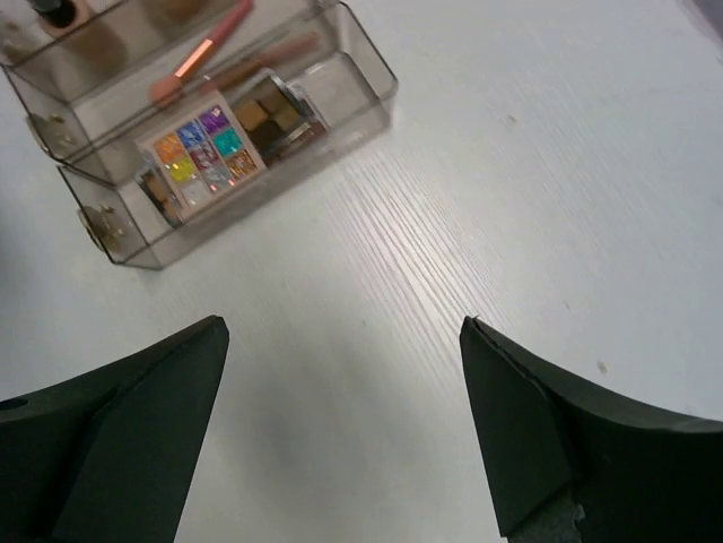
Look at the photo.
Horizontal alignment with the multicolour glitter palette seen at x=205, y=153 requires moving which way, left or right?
left

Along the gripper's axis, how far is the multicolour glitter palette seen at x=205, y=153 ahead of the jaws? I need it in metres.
about 0.183m

